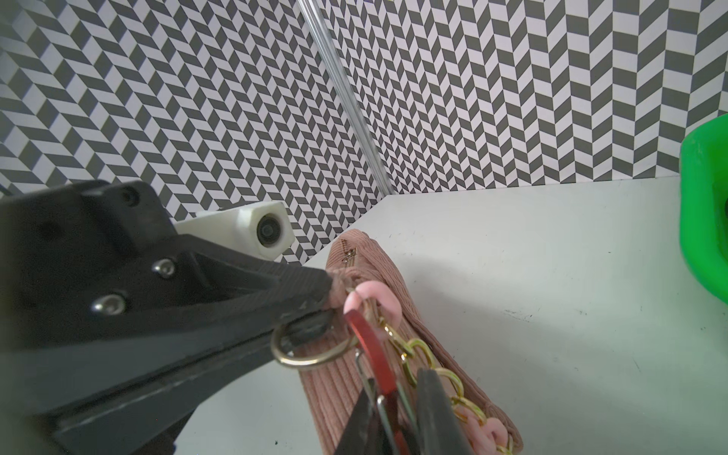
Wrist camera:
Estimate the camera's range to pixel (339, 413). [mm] 122 mm
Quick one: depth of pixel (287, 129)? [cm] 60.2 cm
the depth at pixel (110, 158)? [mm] 426 mm
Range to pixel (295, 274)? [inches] 3.9 in
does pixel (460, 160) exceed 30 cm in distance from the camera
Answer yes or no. yes
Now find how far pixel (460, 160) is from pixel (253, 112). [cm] 46.1 cm
